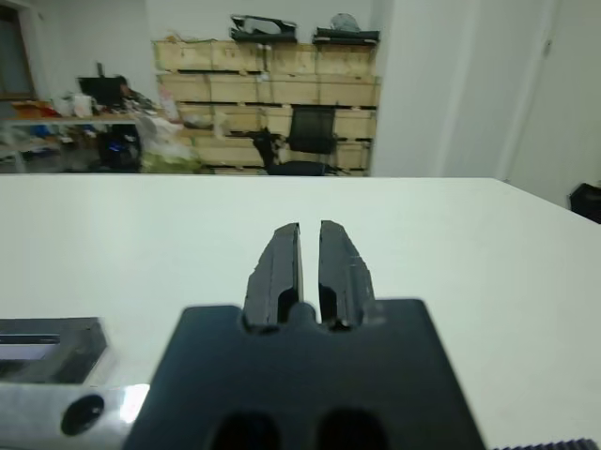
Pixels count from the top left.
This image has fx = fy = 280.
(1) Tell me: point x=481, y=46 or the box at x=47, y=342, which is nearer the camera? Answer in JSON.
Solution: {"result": "box at x=47, y=342"}
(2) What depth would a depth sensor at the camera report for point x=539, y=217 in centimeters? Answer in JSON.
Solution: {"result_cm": 46}
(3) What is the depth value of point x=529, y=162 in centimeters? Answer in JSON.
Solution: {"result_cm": 227}
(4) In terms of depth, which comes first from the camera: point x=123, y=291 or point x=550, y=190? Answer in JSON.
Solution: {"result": "point x=123, y=291"}
